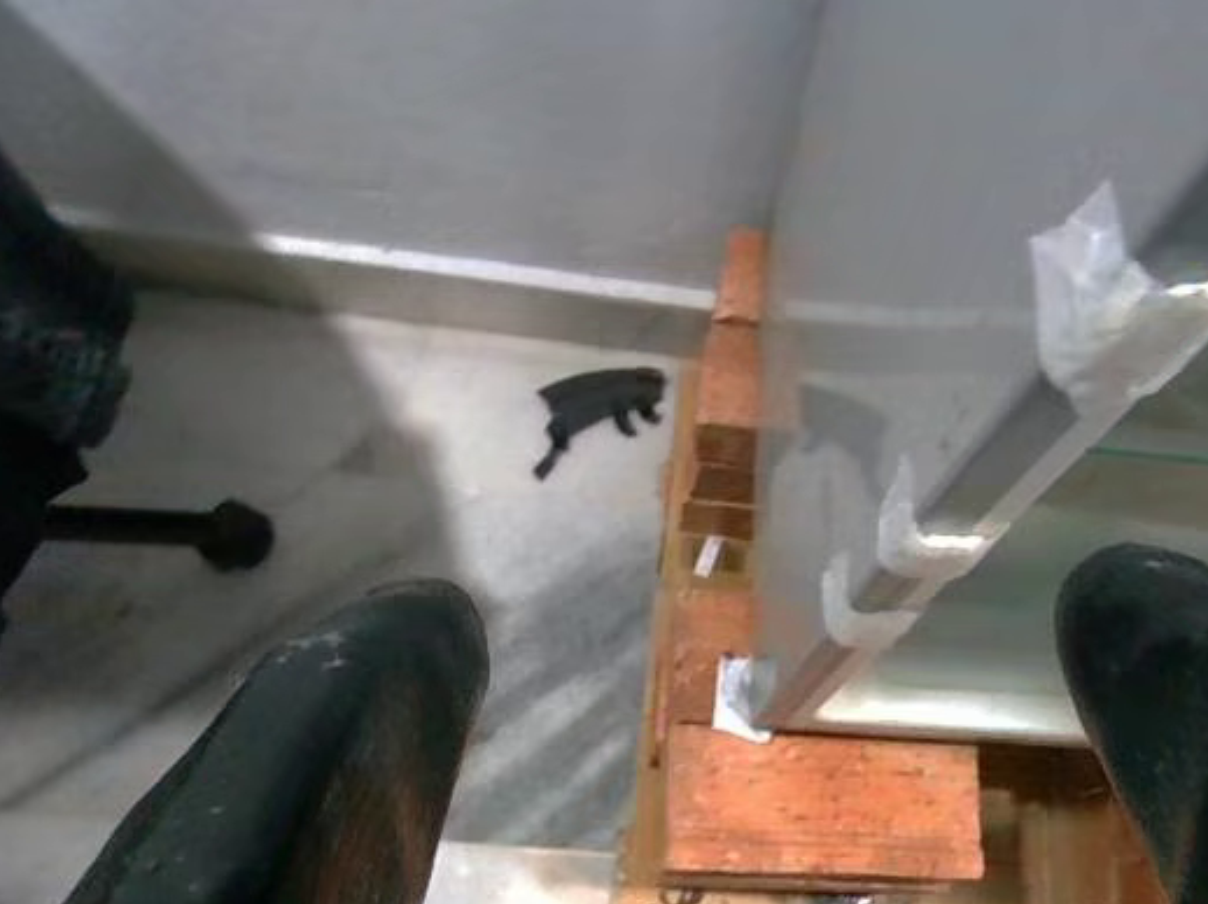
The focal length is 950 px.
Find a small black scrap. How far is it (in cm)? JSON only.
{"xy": [593, 411], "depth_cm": 88.0}
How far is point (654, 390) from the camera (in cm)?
89.2
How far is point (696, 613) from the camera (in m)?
0.636
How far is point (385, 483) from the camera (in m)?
0.837
